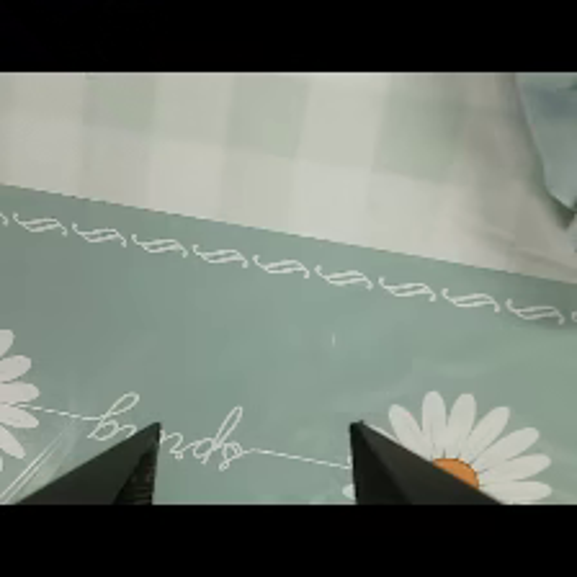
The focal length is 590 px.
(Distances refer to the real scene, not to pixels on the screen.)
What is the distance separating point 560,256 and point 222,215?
7.23 inches

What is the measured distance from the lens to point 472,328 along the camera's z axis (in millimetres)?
333

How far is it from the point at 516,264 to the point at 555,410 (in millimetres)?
90

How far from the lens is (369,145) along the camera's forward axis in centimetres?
31.4

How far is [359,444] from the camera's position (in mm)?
182

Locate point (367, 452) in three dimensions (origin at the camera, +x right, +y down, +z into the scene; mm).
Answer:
(35, 39, 176)

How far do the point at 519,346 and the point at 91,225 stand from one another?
25.3 cm

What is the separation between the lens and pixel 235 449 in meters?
0.369

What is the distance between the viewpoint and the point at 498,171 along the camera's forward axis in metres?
0.310

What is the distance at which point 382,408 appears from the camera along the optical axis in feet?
1.151

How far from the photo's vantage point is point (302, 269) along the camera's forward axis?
1.100 feet

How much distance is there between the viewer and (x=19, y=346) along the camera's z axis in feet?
1.202

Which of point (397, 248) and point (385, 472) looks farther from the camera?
point (397, 248)

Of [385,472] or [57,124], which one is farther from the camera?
[57,124]

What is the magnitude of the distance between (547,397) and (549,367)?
0.061 ft

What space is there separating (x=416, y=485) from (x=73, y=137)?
0.272 metres

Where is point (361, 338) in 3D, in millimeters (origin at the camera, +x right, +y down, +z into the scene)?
(65, 10, 341)

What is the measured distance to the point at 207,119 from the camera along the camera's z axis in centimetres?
31.9

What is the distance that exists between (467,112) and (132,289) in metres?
0.207

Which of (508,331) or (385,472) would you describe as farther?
(508,331)

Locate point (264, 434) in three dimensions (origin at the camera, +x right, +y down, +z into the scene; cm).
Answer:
(0.8, 7.0, 36.4)
